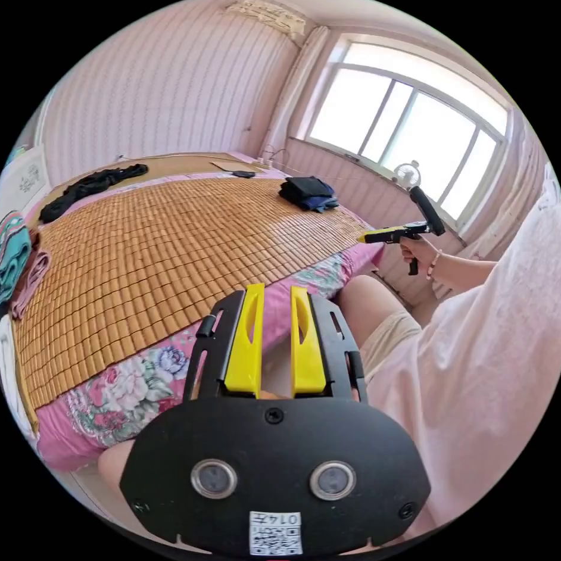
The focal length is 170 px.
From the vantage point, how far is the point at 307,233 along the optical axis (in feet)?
2.498

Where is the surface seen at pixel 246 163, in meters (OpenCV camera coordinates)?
(-0.355, -1.241, 1.511)

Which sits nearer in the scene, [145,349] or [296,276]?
[145,349]

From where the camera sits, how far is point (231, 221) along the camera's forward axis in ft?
2.132

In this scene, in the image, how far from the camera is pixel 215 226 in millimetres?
604

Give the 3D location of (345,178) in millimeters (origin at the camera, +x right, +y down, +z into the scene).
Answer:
(753, -1188, 1672)

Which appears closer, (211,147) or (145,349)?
(145,349)

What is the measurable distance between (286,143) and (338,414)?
277.4 cm

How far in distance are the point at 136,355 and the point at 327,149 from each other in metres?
2.417

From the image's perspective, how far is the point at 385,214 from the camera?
5.001 feet

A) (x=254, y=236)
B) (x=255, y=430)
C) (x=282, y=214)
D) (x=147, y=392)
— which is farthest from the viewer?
(x=282, y=214)

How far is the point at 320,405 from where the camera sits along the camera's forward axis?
0.157 feet

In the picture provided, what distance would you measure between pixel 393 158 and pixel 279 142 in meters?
1.513

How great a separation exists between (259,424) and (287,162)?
2.654 m

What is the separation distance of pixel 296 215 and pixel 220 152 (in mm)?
1736

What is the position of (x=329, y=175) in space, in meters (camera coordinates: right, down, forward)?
(0.600, -1.280, 1.776)

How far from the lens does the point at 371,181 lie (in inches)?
58.97

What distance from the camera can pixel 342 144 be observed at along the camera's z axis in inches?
63.40

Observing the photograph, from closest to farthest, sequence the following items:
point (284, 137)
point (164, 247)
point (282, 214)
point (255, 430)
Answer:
1. point (255, 430)
2. point (164, 247)
3. point (282, 214)
4. point (284, 137)

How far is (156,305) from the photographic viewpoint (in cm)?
32.8

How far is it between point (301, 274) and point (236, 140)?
2.399 meters

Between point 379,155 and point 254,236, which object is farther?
point 379,155

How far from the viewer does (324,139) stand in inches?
67.44
